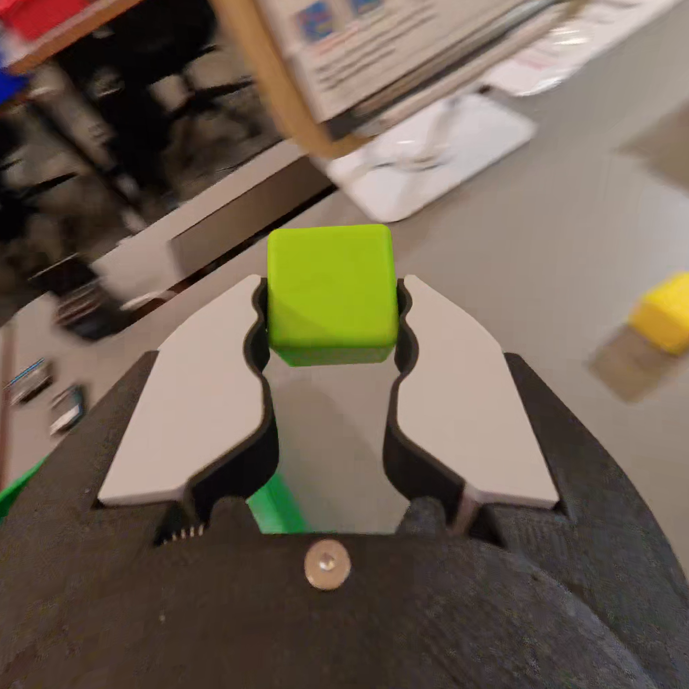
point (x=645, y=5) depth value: 48.6 cm
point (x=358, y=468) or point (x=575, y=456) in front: Point (x=575, y=456)
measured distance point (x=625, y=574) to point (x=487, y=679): 2.7 cm
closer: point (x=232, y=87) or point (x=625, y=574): Point (x=625, y=574)
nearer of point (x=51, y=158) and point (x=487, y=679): Point (x=487, y=679)
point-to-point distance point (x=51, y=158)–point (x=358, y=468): 332.1 cm
